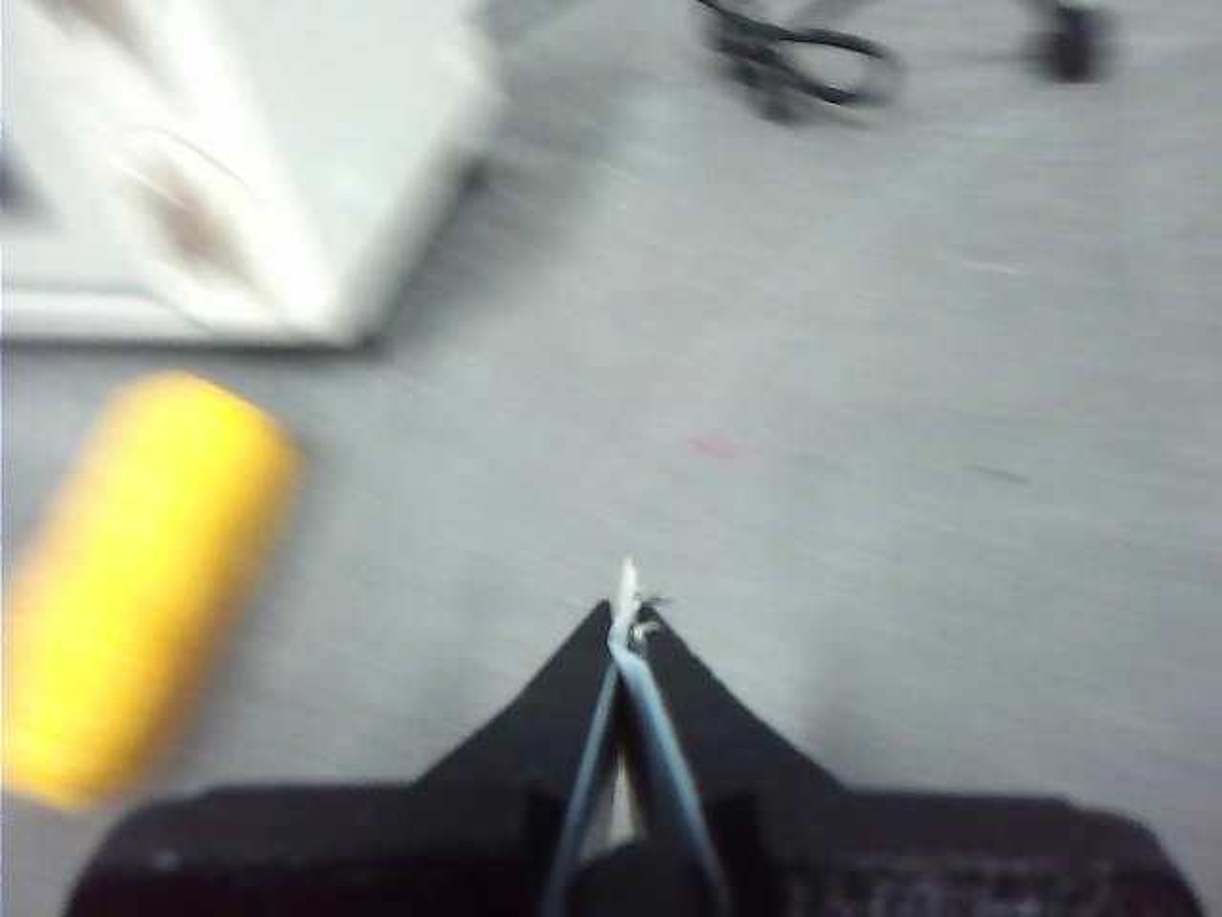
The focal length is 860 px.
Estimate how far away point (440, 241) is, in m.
0.405
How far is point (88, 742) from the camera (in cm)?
20.8
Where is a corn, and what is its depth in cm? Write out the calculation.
Position in the image: (134, 583)
Edges: (20, 793), (237, 395)
Span in pixels = sqrt((237 - 20)^2 + (793 - 395)^2) = 453 px
Real span ≈ 12.5 cm
Depth = focal length * real span / span in pixels = 860 * 12.5 / 453 = 23.7 cm
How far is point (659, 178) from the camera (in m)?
0.435
